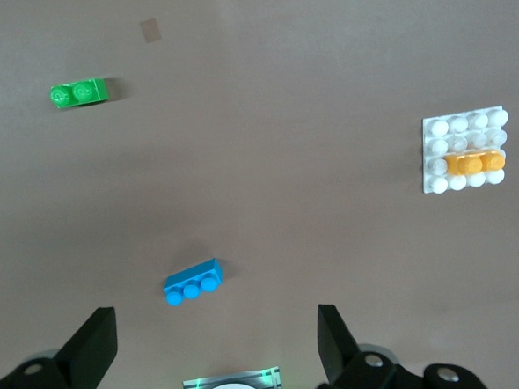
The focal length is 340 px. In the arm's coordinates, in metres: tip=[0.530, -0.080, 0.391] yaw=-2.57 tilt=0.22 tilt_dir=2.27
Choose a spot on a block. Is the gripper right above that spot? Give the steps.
Block: at (203, 276)
Where the gripper would land: (226, 147)
Gap right in the image ≈ -0.043 m
Gap up in the image ≈ -0.206 m
Image right, in the arm's axes = (cos(yaw), sin(yaw)) = (cos(-2.57), sin(-2.57)) = (-0.841, -0.541)
Image up, in the arm's axes = (-sin(yaw), cos(yaw)) = (0.541, -0.841)
Move = gap right × image right + gap up × image up = -0.043 × (-0.841, -0.541) + (-0.206) × (0.541, -0.841) = (-0.075, 0.197) m
Target = tip + move = (0.530, -0.080) + (-0.075, 0.197) = (0.455, 0.117) m
Distance to move = √((-0.075)² + 0.197²) = 0.211 m
Lined up (within 0.02 m)? 0.211 ≥ 0.02, so no
